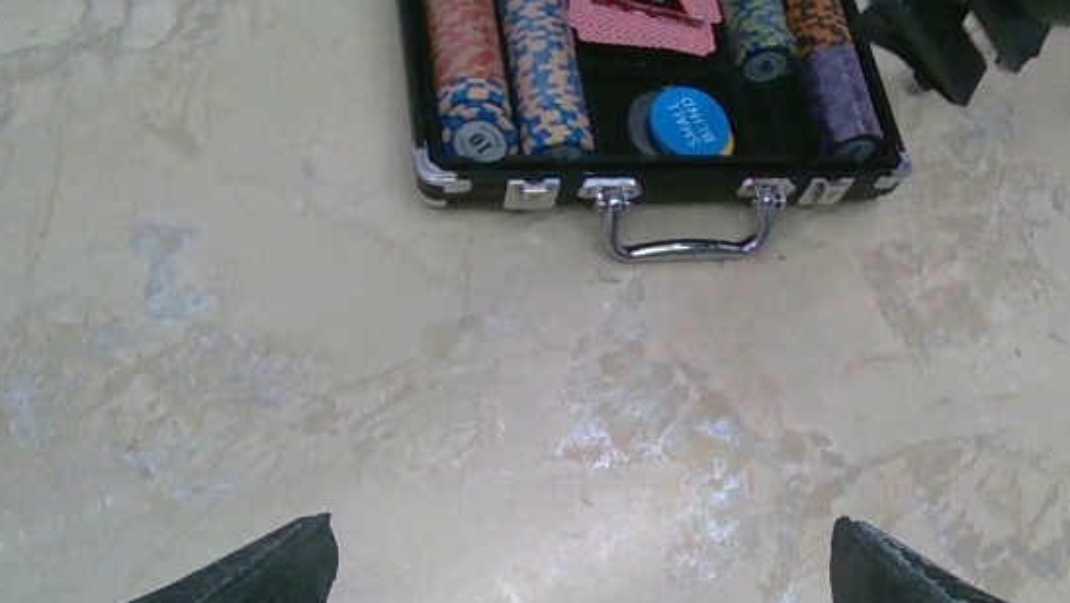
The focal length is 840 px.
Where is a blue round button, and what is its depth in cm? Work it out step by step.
Pixel: (685, 114)
Edge pixels: (648, 121), (728, 121)
Apparent span = 728 - 648 = 80 px
Physical span ≈ 5.0 cm
Distance = focal length × physical span / apparent span = 840 × 5.0 / 80 = 52.5 cm
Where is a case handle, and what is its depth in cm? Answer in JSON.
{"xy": [611, 194], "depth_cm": 45.8}
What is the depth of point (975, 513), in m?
0.490
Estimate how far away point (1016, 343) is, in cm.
54.2
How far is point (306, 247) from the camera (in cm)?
43.8
